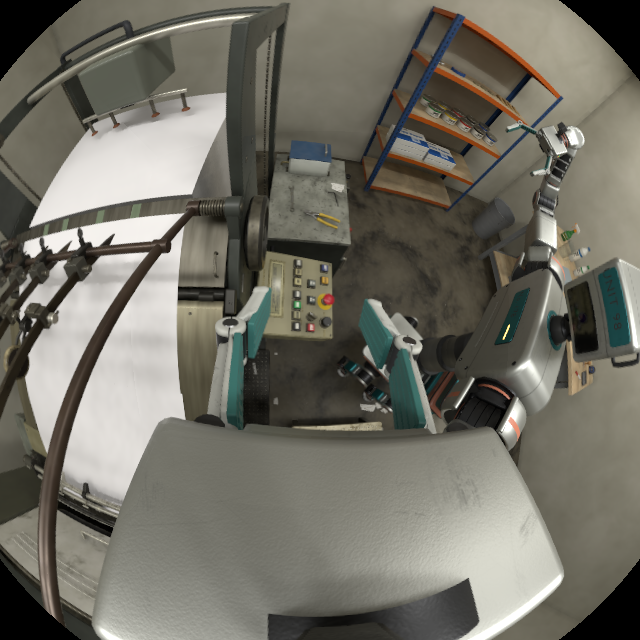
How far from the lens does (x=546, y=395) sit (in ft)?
1.136

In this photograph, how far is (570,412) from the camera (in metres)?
1.274

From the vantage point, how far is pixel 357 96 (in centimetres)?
135.5

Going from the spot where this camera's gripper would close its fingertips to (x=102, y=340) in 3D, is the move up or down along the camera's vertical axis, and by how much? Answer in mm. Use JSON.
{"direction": "down", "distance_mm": 22}

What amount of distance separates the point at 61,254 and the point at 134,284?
26.4cm

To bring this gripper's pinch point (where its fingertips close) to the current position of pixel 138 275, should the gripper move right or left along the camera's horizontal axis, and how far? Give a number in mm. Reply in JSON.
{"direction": "left", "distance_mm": 219}

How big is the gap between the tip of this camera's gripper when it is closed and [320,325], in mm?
550

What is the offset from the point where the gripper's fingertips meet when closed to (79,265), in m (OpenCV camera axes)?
(-0.374, -0.083, 0.062)

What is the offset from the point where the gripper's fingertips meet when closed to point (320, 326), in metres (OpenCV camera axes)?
(0.003, 0.022, 0.553)

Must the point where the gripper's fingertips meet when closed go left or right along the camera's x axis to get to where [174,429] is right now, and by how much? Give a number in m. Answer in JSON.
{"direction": "left", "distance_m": 0.031}

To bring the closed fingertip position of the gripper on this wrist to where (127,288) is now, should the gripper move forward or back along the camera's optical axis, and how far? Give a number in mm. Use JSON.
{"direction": "forward", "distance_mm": 39}

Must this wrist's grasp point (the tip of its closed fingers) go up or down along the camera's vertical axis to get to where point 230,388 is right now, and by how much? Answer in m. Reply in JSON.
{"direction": "down", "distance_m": 0.028}

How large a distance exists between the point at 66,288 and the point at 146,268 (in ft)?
0.528

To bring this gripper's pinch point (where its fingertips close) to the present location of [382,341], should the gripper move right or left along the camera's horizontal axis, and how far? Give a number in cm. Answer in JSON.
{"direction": "right", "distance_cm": 4.0}

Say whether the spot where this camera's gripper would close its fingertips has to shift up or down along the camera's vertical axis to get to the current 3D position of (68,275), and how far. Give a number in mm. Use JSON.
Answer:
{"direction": "up", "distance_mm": 70}

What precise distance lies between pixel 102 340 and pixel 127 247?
188 mm

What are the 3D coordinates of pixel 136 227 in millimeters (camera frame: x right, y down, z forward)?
(-437, -220, 427)

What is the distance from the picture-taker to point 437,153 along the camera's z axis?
153.5 centimetres

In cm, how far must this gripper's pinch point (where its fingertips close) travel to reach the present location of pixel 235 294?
37.0

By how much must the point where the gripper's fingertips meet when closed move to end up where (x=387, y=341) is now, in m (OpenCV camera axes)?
(0.041, 0.015, -0.036)
